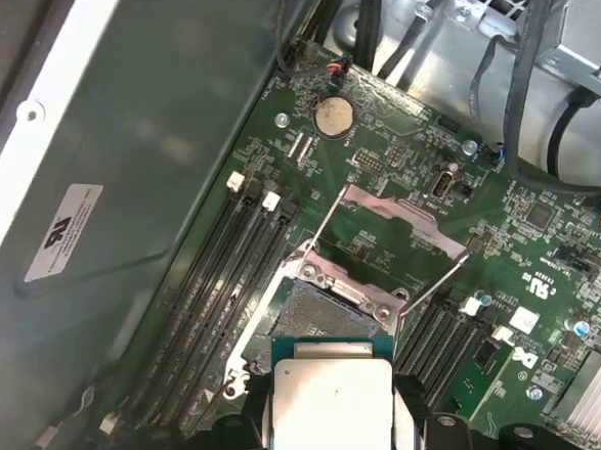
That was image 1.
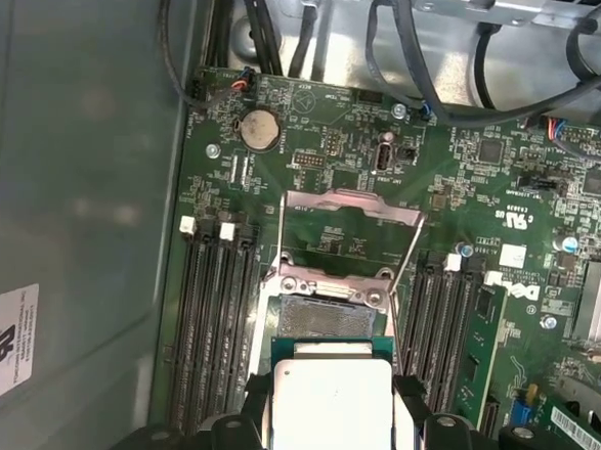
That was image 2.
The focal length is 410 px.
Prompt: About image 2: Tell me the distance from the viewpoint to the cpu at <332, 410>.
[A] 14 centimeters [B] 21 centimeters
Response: A

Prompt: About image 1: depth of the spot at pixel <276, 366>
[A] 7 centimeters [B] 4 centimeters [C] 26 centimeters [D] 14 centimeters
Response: D

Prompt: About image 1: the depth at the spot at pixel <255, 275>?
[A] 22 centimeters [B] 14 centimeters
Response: A

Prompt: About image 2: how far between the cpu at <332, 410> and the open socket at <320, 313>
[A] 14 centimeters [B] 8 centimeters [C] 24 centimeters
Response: B

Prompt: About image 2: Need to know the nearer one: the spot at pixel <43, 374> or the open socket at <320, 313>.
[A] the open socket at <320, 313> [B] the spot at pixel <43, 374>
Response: B

